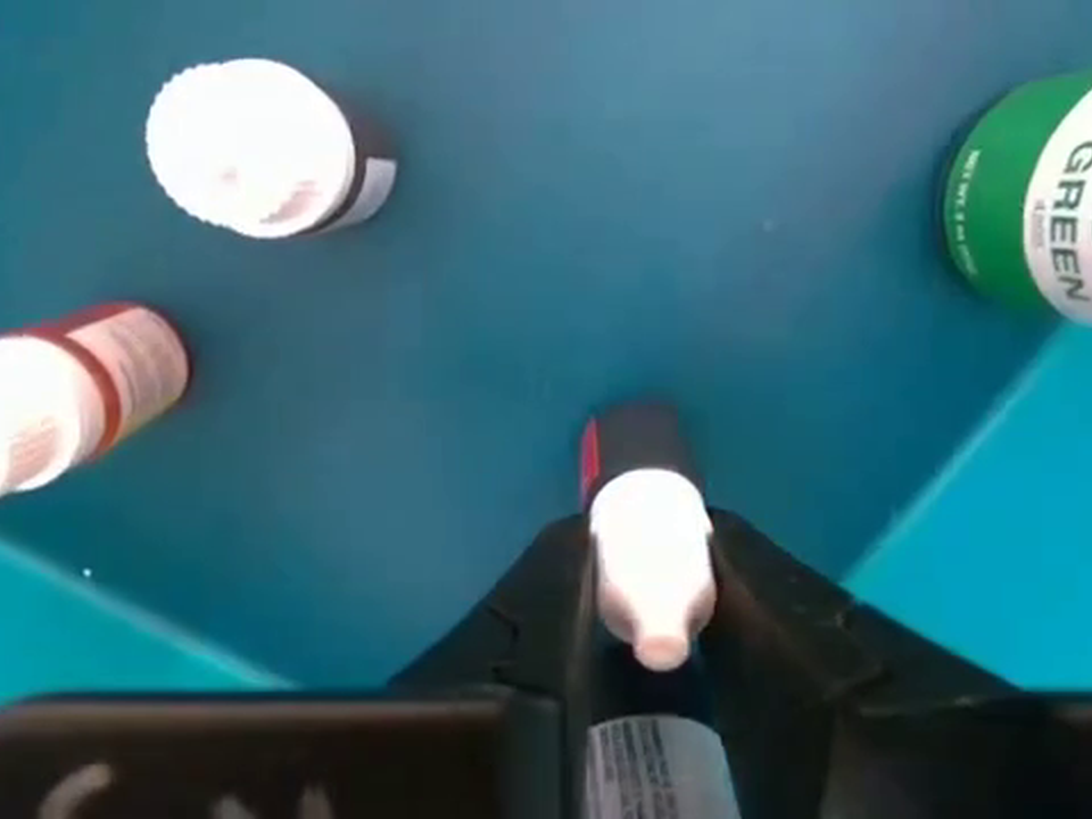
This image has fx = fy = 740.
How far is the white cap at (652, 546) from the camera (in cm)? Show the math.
Actual span: about 2.4 cm
Edges: (644, 469), (666, 670)
Span in pixels = sqrt((666 - 644)^2 + (670 - 469)^2) = 202 px
Depth = focal length * actual span / span in pixels = 740 * 2.4 / 202 = 8.8 cm
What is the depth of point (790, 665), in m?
0.068
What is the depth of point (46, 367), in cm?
8.5
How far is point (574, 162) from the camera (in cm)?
10.6
